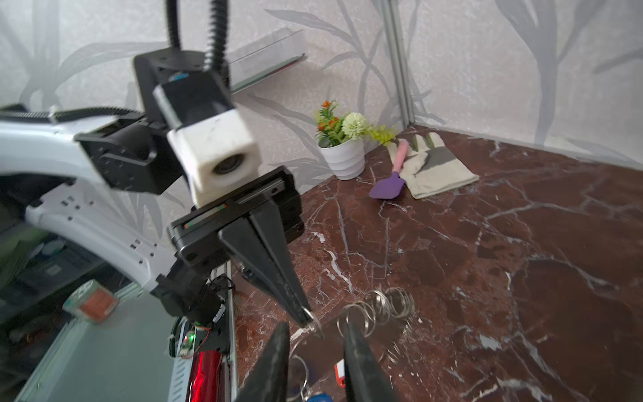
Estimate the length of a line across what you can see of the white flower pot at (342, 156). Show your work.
Real size ≈ 10.9 cm
Edge pixels: (326, 162), (364, 157)
Size in pixels = sqrt((364 - 326)^2 + (162 - 157)^2) = 38 px
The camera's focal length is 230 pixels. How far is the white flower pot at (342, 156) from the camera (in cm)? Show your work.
Distance = focal length * real size / size in pixels = 230 * 10.9 / 38 = 66.0 cm
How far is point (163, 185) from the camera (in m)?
0.228
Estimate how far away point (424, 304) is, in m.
0.339
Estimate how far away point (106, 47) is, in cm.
50.7
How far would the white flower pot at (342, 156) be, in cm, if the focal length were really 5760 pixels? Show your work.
Distance = focal length * real size / size in pixels = 5760 * 10.9 / 38 = 1652.2 cm
